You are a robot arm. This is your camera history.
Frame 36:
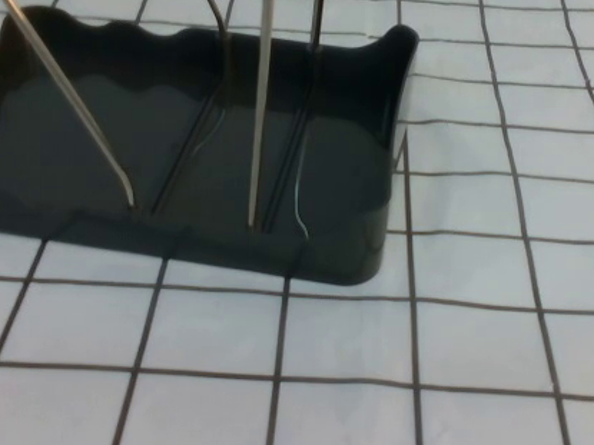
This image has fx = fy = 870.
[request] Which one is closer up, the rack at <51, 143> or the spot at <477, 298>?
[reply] The spot at <477, 298>
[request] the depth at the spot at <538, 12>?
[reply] 507 mm
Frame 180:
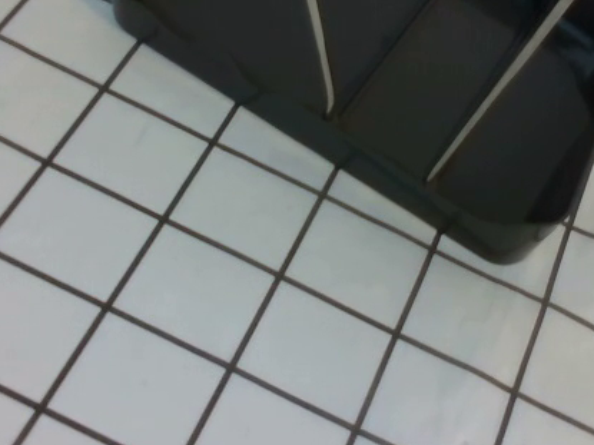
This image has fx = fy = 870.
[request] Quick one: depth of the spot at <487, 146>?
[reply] 376 mm
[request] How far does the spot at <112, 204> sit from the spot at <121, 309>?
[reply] 43 mm
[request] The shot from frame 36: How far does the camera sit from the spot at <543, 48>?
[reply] 479 mm
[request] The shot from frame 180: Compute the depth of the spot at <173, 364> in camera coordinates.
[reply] 308 mm
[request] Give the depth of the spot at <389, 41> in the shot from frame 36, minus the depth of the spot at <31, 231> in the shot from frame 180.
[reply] 103 mm
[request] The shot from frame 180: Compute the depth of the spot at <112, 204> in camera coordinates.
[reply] 332 mm
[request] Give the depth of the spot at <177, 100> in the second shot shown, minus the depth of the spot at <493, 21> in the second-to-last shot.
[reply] -141 mm
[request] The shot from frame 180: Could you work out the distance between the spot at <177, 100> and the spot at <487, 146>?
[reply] 135 mm
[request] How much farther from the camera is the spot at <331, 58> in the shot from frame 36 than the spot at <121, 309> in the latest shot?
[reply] 126 mm
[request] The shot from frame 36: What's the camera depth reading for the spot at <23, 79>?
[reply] 439 mm
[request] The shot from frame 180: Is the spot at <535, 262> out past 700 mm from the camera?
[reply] No
